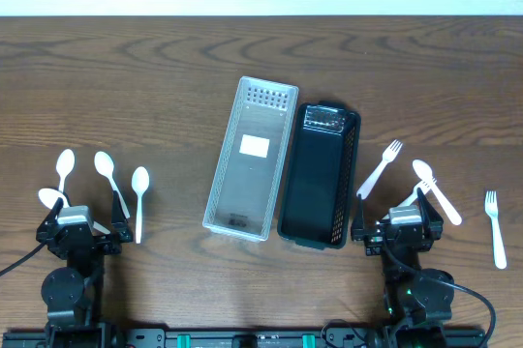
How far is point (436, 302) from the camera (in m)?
0.585
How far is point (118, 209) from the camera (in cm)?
72.1
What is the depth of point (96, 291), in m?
0.668
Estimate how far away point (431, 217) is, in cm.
69.1
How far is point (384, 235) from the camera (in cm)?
69.8
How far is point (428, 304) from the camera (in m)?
0.584
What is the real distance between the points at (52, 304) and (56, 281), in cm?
3.0
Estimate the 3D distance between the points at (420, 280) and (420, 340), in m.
0.103
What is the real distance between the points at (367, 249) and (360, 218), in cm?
5.1
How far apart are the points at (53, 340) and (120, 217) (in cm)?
20.1
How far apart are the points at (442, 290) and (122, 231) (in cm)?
47.5
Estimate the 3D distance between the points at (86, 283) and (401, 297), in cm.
44.5
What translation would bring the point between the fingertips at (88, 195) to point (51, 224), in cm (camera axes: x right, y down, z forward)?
-4.4, 4.4, -5.0
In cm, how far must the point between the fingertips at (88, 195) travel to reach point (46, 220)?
8.2
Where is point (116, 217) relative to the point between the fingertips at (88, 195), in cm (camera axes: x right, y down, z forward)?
6.0, 3.3, -5.1
